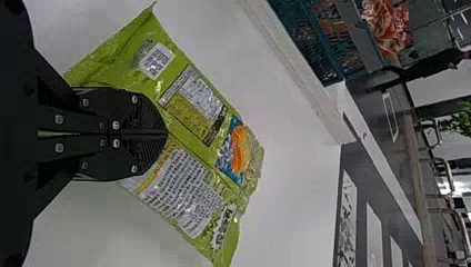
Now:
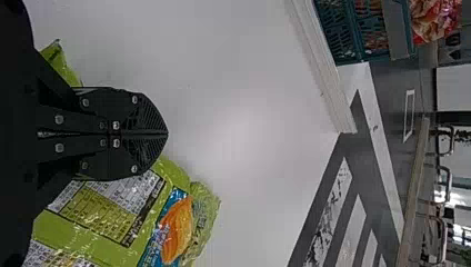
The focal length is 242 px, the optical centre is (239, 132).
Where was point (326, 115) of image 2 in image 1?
[325, 131]
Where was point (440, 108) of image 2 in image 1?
[416, 104]
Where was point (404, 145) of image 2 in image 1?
[395, 144]
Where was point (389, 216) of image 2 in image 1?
[403, 219]
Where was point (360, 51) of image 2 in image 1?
[340, 71]
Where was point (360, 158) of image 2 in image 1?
[359, 167]
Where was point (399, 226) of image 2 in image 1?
[416, 227]
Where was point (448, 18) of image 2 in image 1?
[404, 32]
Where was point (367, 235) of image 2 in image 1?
[388, 243]
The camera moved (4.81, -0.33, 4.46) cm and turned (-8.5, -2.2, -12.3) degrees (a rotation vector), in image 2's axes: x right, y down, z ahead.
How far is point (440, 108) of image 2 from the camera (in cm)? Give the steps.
In image 1: (416, 104)
Lens distortion: small
Without the rotation = (416, 104) rotated by (8.5, 2.2, 12.3) degrees = (440, 107)
Shift in y = 107 − 108 = -1 px, too small to triangulate
Depth ≈ 842.4 cm
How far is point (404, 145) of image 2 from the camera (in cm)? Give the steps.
In image 1: (395, 144)
Lens distortion: small
Without the rotation = (395, 144) rotated by (8.5, 2.2, 12.3) degrees = (405, 143)
Shift in y = 143 − 145 = -2 px, too small to triangulate
Depth ≈ 517.6 cm
